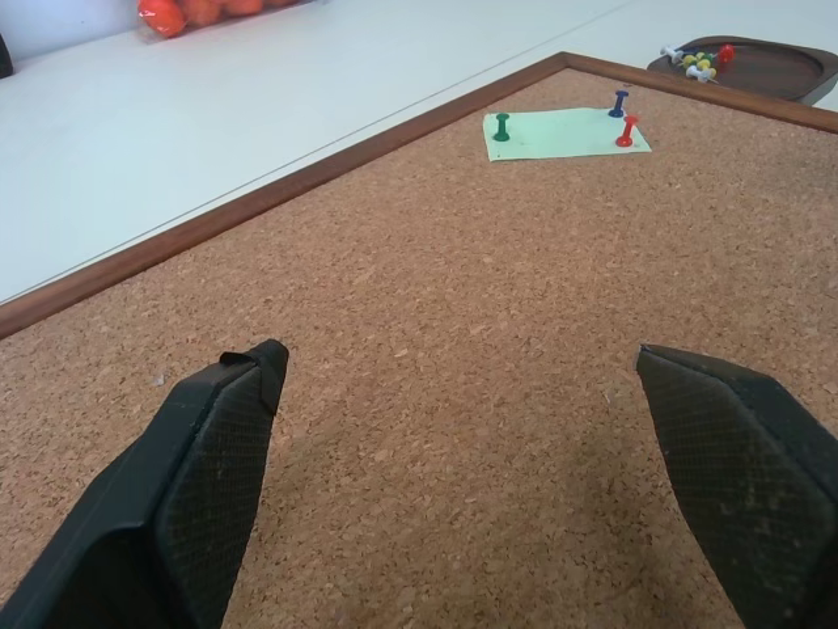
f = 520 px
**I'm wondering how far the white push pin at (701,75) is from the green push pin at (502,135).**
13 cm

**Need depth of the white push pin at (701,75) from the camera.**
29 cm

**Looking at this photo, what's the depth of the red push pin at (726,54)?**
30 cm

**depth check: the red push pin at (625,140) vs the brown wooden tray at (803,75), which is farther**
the brown wooden tray

